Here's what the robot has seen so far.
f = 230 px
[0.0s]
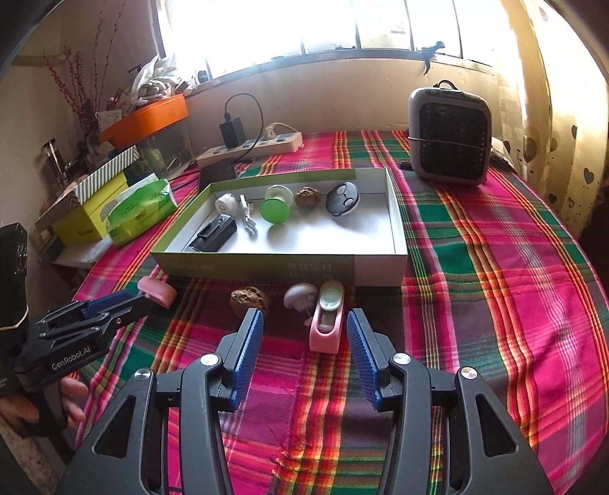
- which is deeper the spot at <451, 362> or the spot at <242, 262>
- The spot at <242, 262>
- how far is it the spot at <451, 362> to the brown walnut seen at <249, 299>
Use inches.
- Around 5.7 inches
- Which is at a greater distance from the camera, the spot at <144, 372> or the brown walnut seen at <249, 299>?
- The brown walnut seen at <249, 299>
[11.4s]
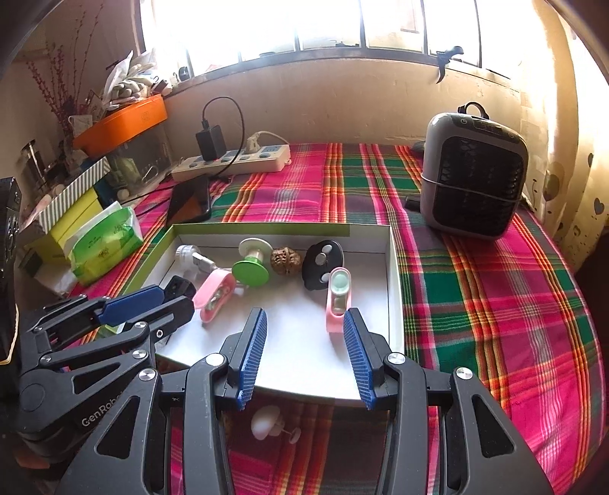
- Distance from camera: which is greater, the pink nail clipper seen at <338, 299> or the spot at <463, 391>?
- The pink nail clipper seen at <338, 299>
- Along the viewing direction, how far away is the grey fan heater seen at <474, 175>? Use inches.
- Around 6.7 inches
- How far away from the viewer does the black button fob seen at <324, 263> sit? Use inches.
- Around 7.4 inches
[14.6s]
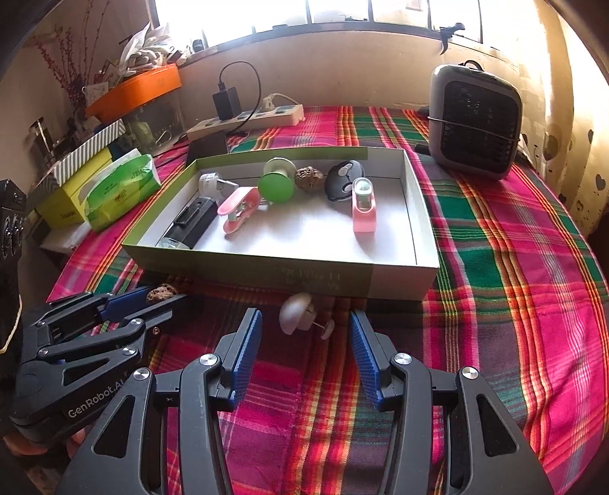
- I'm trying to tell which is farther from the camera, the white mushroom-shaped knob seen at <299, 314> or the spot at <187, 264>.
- The spot at <187, 264>
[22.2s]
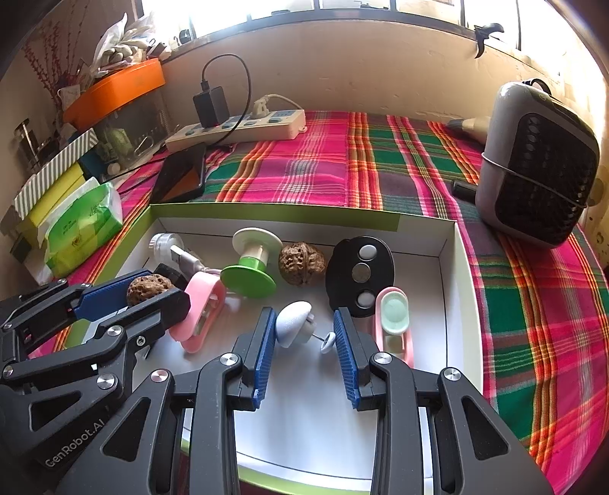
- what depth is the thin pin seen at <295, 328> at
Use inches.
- Around 4.2 inches
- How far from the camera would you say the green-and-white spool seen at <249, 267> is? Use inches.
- Around 5.1 inches
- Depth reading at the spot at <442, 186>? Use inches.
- Around 8.0 inches
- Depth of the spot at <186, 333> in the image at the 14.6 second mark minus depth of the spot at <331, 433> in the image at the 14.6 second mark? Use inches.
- Around 1.9 inches
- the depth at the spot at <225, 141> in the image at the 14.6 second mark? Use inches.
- Around 13.7 inches
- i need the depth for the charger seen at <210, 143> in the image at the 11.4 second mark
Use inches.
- Around 15.3 inches
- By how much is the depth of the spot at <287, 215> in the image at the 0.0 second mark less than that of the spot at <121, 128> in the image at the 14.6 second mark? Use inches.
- 3.6 inches
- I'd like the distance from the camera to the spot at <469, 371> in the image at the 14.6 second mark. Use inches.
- Around 2.4 inches
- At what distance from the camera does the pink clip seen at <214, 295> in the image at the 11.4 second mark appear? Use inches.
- Around 7.4 inches
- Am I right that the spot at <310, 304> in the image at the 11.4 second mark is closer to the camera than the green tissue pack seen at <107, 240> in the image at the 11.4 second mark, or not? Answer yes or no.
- Yes
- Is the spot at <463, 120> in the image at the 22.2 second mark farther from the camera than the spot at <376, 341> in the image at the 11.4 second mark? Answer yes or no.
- Yes
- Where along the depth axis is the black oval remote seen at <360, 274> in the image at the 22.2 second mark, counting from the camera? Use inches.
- Around 4.8 inches
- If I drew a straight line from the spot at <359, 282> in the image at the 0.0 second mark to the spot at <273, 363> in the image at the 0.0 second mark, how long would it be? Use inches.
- Around 3.5 inches
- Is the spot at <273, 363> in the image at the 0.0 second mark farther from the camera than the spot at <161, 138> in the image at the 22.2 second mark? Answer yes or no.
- No
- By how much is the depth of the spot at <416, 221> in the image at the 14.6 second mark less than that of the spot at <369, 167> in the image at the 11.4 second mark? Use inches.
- 8.1 inches
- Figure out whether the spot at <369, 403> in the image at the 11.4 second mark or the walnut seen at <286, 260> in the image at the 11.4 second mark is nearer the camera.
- The spot at <369, 403> in the image at the 11.4 second mark
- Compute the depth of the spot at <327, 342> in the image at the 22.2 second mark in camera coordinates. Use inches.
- Around 4.5 inches
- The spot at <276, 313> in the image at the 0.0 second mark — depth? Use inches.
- Around 6.9 inches
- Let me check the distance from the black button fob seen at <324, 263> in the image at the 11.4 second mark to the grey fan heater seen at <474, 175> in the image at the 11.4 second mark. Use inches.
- Around 6.6 inches
